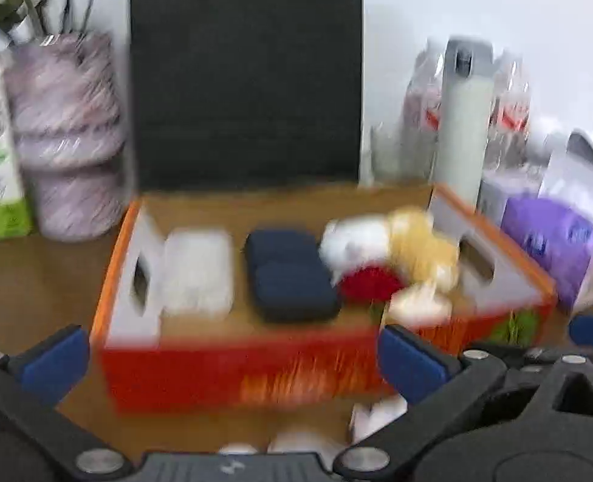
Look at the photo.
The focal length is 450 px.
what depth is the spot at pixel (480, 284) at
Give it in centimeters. approximately 39.3 centimeters
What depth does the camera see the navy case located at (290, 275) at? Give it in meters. approximately 0.389 meters
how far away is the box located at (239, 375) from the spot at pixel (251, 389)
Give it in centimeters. approximately 1.7 centimeters
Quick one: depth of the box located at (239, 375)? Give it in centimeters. approximately 26.9 centimeters
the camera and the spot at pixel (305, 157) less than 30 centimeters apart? no
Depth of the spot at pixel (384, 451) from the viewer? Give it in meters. approximately 0.066 meters
